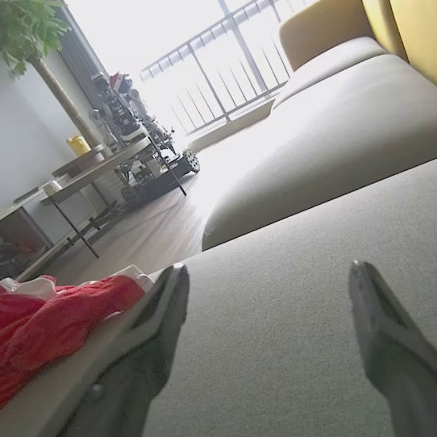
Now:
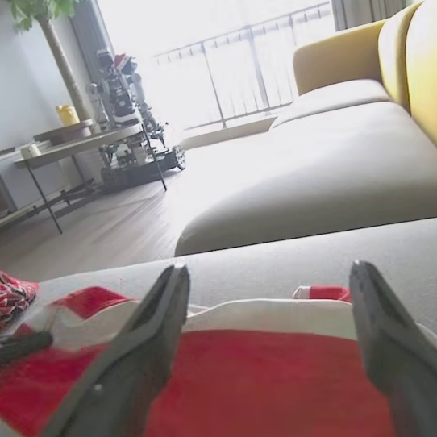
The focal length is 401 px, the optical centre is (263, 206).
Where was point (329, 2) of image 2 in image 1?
out of view
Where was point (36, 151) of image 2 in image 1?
[57, 186]
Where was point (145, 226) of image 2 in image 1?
[173, 233]
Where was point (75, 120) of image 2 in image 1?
[86, 148]
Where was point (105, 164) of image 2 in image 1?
[123, 183]
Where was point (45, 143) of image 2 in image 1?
[64, 176]
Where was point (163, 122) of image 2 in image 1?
[169, 131]
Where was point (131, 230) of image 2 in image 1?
[161, 240]
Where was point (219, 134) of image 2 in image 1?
[225, 129]
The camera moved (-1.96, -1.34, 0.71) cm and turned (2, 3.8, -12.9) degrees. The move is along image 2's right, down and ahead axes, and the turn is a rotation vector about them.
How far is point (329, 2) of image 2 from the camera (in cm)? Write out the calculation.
Match in image 1: out of view, so can't triangulate
Estimated depth ~ 320.4 cm
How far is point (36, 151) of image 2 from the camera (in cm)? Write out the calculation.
Match in image 1: (57, 186)
Lens distortion: small
With the camera's turn undone = (57, 186) rotated by (-2, -3.8, 12.9) degrees = (32, 149)
Disparity in x = 32 - 36 = -4 px, too small to triangulate
Estimated depth ~ 229.2 cm
